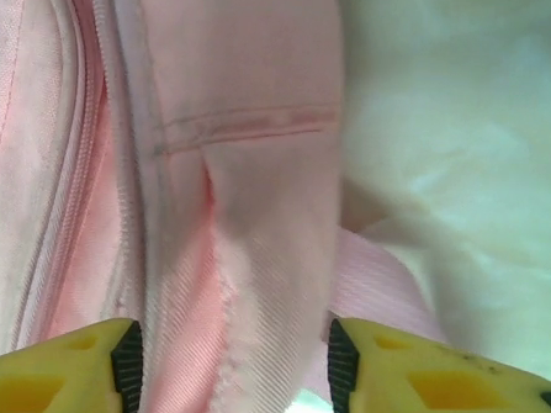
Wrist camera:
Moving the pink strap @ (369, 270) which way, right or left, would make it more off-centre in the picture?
Right
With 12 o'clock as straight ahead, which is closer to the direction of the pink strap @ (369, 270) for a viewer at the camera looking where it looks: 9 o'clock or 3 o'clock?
3 o'clock
